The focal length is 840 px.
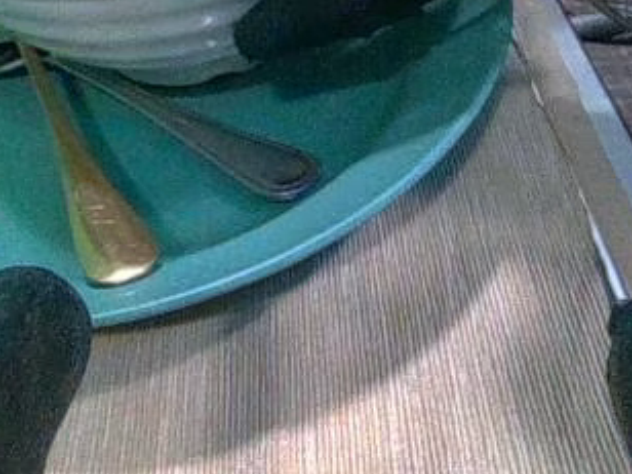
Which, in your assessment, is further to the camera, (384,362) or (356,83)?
(356,83)

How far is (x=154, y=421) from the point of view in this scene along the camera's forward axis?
18.7 cm

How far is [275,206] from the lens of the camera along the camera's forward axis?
221 mm

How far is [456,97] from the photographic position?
8.00 inches

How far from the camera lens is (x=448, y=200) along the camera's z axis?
219 mm

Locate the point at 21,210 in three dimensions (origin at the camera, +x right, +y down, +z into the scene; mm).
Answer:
(-82, -7, 230)

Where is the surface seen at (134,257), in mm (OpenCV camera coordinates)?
(-43, 5, 195)

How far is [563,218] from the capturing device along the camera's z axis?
0.210 m

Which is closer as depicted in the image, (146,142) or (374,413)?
(374,413)

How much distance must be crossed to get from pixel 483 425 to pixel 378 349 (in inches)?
1.15

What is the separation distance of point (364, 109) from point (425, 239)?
45mm

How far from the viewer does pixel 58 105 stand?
9.18 inches

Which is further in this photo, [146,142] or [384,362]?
[146,142]

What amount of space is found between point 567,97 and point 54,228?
0.480 ft

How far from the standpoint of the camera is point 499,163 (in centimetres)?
22.5

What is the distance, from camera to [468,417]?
0.584ft

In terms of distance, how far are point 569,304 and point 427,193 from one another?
0.048m

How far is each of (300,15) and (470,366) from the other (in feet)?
0.299

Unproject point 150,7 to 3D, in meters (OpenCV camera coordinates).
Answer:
(-0.039, -0.054, 0.195)

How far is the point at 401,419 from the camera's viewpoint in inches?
7.07

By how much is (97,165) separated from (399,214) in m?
0.079
